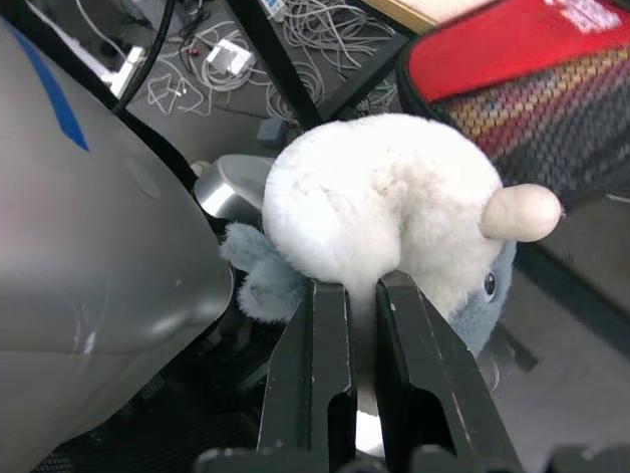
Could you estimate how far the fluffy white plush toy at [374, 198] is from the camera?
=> 9.3 centimeters
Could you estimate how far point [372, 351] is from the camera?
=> 9.0 centimeters
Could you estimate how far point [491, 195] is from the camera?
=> 10.4 centimeters
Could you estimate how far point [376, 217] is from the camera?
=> 9.2 centimeters
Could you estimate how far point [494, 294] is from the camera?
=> 11.7 centimeters
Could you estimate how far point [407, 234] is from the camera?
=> 9.9 centimeters
